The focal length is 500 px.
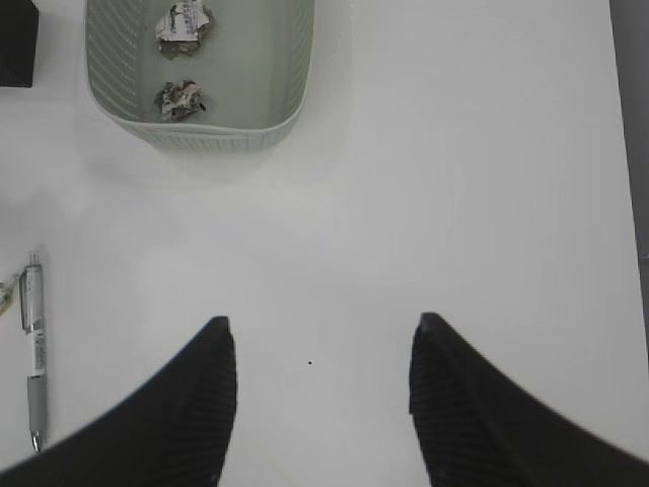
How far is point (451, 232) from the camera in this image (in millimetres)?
442

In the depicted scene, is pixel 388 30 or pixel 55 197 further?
pixel 388 30

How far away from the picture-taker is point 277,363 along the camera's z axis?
409 millimetres

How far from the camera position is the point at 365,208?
0.436 metres

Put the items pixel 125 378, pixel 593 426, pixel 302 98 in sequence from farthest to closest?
pixel 593 426, pixel 125 378, pixel 302 98

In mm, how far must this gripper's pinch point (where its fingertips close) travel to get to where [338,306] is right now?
303

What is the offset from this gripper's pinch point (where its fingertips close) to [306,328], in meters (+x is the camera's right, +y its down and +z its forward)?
(-0.016, 0.061, 0.295)

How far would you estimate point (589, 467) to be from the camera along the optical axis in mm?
62

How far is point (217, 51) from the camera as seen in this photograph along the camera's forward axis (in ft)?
1.457

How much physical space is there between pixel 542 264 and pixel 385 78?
21.8 cm

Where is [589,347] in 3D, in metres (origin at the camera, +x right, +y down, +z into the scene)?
(0.230, 0.108, 0.440)

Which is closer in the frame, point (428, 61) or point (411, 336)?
point (411, 336)

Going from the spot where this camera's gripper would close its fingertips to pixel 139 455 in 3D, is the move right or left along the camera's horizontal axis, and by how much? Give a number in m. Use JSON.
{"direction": "left", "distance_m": 0.023}

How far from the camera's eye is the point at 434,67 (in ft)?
1.519

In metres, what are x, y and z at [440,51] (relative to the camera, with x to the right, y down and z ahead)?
(0.106, -0.161, 0.466)

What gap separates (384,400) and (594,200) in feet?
0.865

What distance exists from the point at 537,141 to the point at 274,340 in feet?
0.981

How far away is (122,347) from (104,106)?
7.39 inches

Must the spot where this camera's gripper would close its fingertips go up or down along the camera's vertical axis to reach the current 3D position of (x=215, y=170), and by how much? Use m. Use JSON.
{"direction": "up", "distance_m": 0.071}

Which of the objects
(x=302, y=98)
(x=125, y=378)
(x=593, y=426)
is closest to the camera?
(x=302, y=98)

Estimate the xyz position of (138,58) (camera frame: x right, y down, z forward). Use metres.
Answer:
(-0.161, -0.142, 0.429)

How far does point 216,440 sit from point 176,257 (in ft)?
1.092

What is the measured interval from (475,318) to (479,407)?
37.4cm

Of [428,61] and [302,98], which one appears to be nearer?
[302,98]

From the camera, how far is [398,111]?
0.453 meters

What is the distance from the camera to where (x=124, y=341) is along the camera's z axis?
0.399 metres

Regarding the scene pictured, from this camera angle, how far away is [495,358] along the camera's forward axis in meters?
0.429
